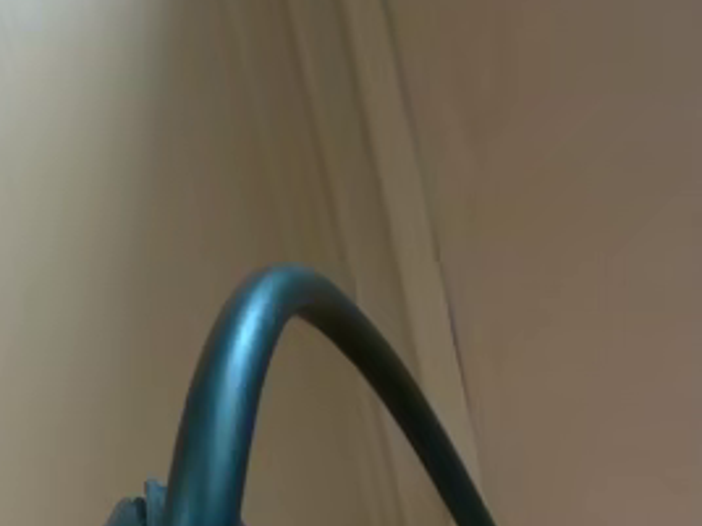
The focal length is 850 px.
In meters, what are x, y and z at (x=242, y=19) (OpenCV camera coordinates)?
(-0.056, -0.125, 0.428)

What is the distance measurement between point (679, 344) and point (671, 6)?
0.14 metres

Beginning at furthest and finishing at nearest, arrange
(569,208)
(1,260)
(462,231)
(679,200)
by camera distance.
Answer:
(462,231) > (569,208) > (679,200) > (1,260)

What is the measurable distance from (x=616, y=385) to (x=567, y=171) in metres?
0.10

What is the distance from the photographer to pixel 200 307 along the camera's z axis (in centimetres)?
41.0

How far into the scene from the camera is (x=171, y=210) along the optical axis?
39.9 centimetres

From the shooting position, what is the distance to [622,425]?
16.57 inches

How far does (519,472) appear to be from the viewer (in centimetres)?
46.8

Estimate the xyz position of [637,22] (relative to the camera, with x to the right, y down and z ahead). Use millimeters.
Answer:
(110, -95, 357)

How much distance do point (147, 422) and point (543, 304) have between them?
0.638 feet

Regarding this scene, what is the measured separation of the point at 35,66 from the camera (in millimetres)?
349

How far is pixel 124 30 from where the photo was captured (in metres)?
0.38

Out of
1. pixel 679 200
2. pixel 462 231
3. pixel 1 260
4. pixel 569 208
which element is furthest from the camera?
pixel 462 231

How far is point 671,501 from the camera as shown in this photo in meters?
0.42

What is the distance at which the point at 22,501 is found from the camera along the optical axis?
347 millimetres

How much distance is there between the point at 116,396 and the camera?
37.8cm

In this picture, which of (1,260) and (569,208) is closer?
(1,260)

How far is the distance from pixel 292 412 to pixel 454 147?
0.16 m

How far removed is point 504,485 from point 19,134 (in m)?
0.31

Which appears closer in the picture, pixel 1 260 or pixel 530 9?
pixel 1 260

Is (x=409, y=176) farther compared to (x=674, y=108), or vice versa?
(x=409, y=176)

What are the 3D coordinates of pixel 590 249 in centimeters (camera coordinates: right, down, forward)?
(10.2, -0.6, 40.3)

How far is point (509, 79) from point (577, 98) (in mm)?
33
